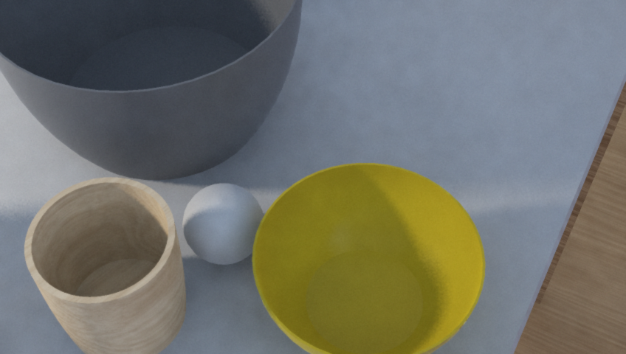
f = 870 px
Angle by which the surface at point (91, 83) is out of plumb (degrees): 90
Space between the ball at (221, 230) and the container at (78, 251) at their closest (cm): 1.0
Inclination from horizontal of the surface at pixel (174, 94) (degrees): 89
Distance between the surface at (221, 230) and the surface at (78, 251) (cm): 7.4
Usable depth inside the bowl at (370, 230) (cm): 4.5
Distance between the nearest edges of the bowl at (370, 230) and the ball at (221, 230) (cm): 1.0
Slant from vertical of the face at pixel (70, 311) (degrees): 1
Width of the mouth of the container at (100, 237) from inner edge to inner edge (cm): 6.2
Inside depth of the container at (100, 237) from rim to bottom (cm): 6.5
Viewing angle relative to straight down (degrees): 37
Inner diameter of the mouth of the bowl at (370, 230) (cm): 10.9
